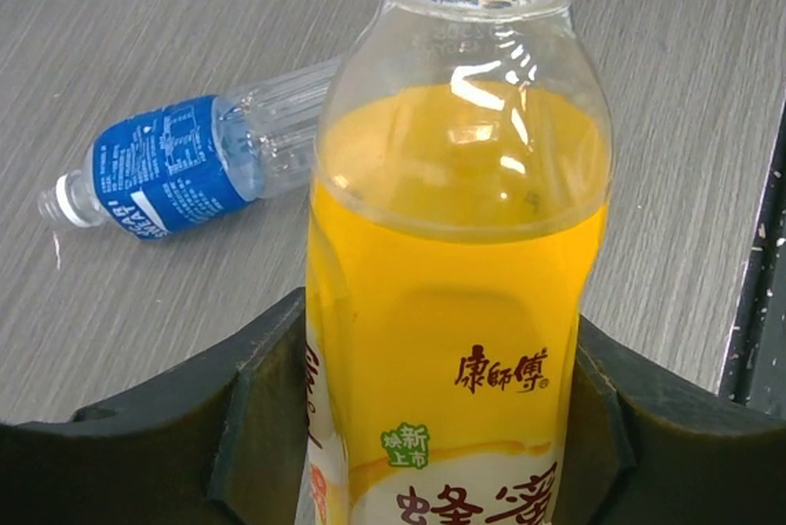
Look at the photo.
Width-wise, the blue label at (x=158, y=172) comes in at 6.6 centimeters.
